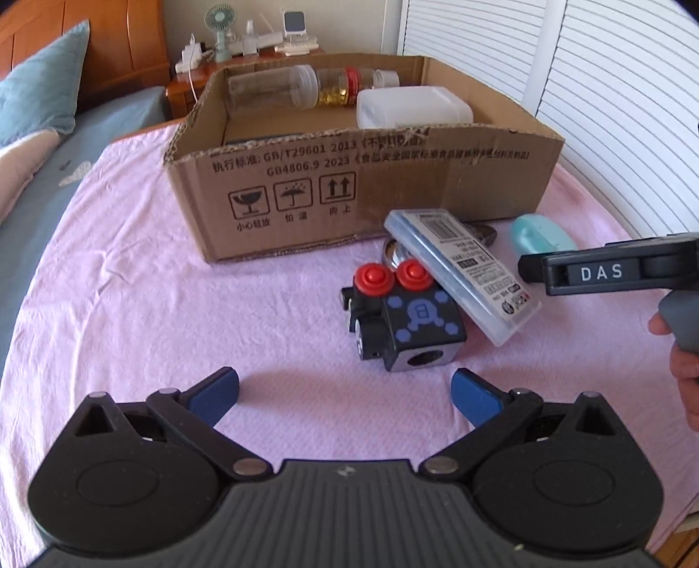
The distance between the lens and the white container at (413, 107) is 22.3 cm.
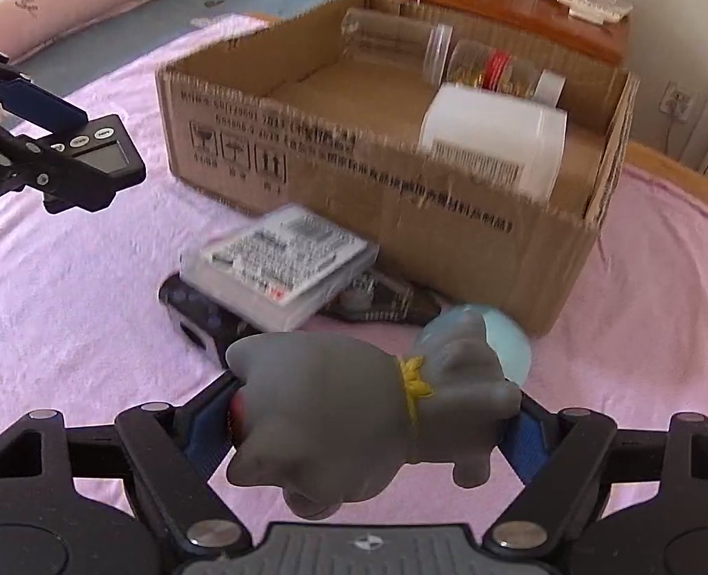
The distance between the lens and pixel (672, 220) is 33.5 cm.
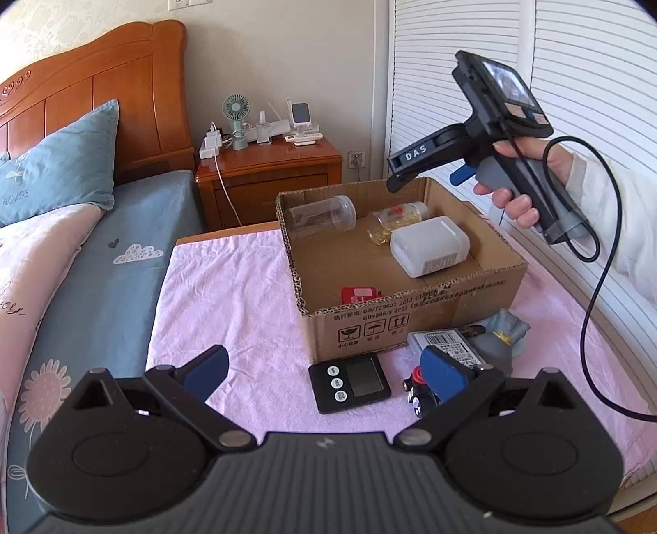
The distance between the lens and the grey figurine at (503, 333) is 25.2 cm.
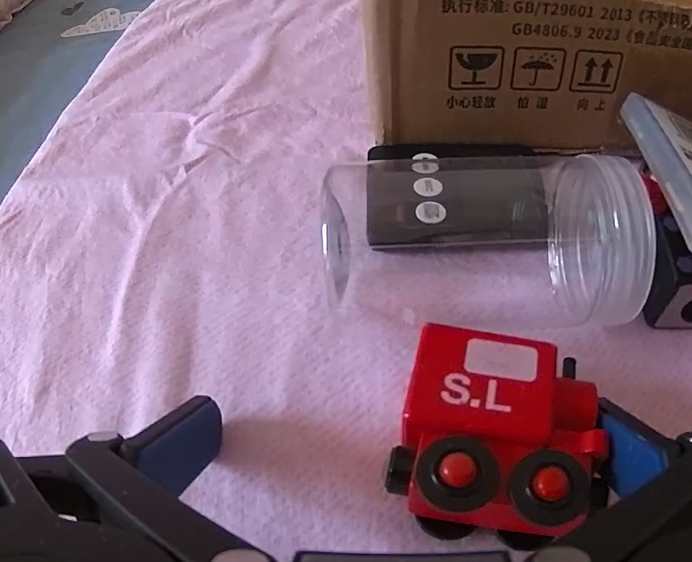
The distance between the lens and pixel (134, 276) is 19.3 cm.
